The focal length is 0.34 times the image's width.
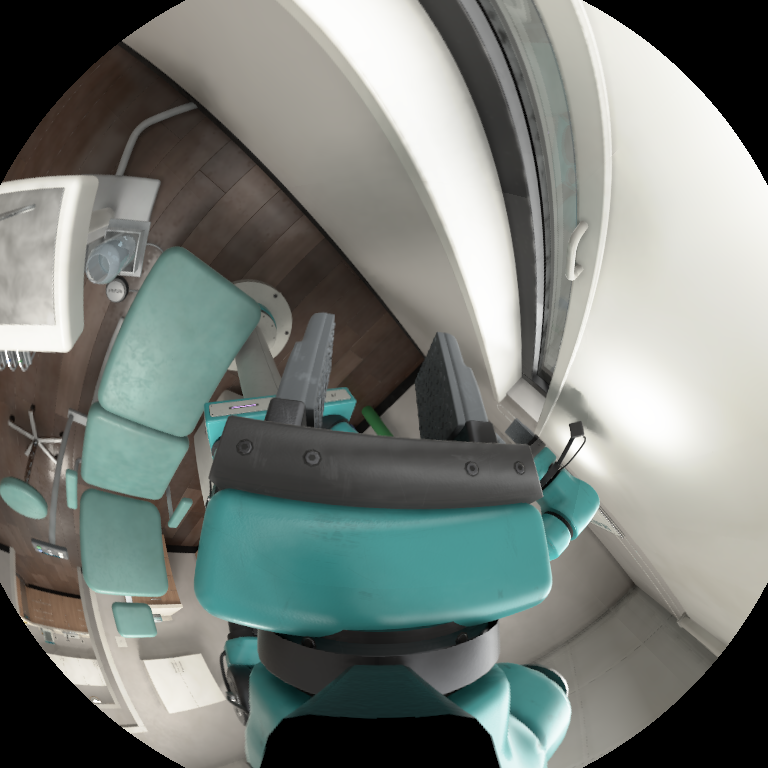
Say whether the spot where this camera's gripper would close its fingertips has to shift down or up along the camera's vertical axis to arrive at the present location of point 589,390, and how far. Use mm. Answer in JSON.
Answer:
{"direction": "down", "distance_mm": 26}

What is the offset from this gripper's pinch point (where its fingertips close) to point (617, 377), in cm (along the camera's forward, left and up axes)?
(10.4, -29.5, -0.8)

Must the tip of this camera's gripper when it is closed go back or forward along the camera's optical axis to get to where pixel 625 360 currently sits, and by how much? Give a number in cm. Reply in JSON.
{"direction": "forward", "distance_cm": 7.2}

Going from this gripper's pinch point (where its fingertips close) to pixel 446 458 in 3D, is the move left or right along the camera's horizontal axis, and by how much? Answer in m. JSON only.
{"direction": "right", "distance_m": 0.020}

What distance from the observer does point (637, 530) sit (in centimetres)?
42.1

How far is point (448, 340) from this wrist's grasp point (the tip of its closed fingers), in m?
0.035

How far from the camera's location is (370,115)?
20.7 centimetres

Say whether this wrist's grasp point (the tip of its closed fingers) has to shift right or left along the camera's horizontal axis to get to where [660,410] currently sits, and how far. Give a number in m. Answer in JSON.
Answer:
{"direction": "right", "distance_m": 0.326}

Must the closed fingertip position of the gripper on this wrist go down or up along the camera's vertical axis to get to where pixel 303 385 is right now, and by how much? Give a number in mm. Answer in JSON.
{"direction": "down", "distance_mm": 17}

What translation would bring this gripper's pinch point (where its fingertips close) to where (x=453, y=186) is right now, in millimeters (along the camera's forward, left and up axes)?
(118, -88, 227)

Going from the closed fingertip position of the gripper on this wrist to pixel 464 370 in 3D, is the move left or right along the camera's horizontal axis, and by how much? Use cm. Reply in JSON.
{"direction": "right", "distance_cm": 3.6}

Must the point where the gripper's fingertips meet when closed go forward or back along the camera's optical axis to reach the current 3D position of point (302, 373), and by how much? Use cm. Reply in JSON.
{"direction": "back", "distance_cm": 4.5}

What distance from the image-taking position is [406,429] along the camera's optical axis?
224.9cm

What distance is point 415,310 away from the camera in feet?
3.478

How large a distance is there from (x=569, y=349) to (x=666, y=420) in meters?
0.167

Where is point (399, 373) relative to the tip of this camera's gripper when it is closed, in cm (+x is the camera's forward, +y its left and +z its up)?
(220.3, -14.1, 7.8)

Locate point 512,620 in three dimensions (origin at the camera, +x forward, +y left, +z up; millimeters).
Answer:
(1204, -964, -1775)

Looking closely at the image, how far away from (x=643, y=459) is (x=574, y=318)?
29.0 centimetres

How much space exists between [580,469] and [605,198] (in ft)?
2.638

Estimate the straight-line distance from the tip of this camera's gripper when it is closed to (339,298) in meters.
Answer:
1.484
